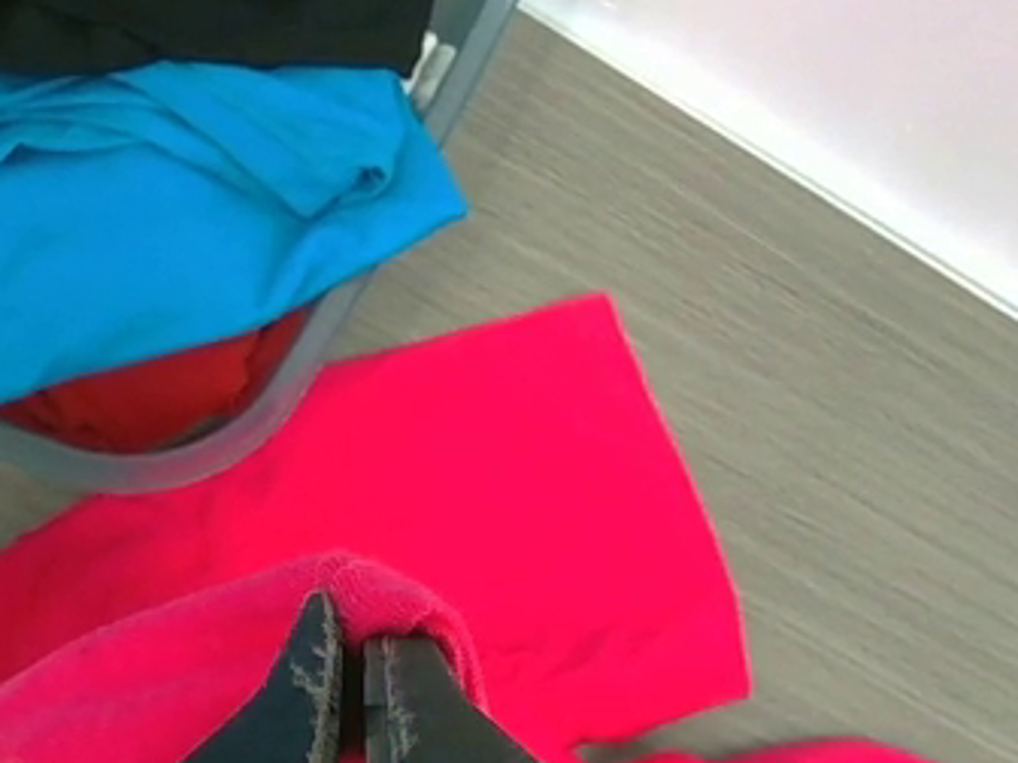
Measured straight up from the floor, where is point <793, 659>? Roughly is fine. 0 centimetres
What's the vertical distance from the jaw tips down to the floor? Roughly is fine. 34 centimetres
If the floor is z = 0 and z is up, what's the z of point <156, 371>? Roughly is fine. 8 centimetres
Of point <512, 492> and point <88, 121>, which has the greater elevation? point <88, 121>
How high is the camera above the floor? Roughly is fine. 49 centimetres
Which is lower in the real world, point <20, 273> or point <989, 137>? point <989, 137>
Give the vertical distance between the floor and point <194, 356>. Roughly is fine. 8 centimetres
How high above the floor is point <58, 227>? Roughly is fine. 9 centimetres
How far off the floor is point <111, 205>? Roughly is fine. 9 centimetres
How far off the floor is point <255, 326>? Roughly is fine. 8 centimetres
